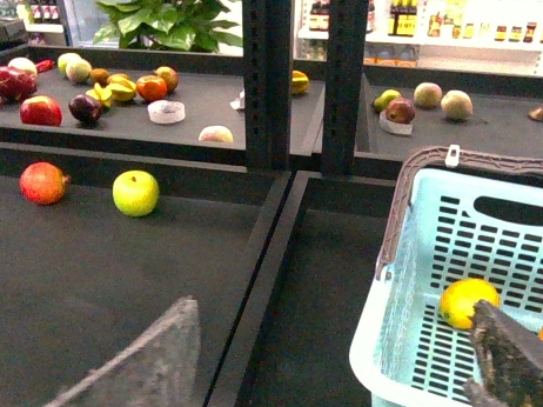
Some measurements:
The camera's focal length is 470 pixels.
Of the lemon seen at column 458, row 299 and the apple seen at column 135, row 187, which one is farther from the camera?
The apple
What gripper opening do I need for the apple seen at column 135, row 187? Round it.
8 cm
